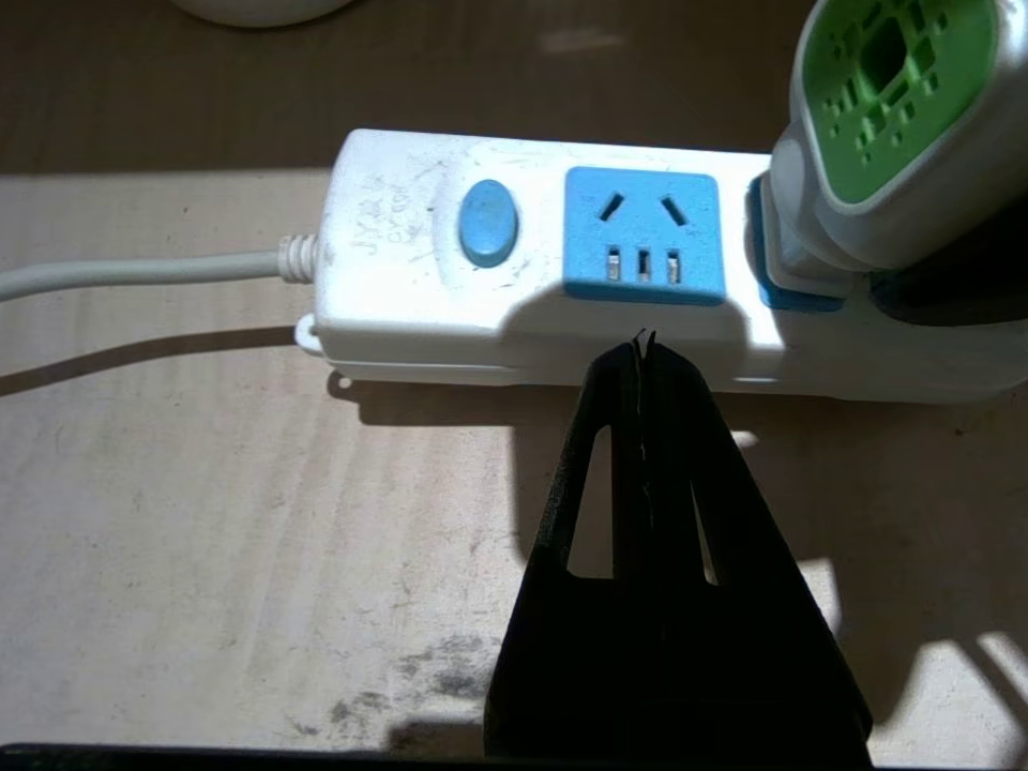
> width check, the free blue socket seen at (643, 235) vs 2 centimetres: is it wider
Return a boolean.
True
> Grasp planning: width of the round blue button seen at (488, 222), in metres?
Best guess: 0.011 metres.
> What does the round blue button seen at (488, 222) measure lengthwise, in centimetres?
It comes to about 1.8 centimetres.
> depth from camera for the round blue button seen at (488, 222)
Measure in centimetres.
That's 13.4 centimetres.
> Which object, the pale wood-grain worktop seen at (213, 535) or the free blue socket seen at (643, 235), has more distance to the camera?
It would be the pale wood-grain worktop.
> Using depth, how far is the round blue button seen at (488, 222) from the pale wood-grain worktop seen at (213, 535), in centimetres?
Looks like 10.3 centimetres.
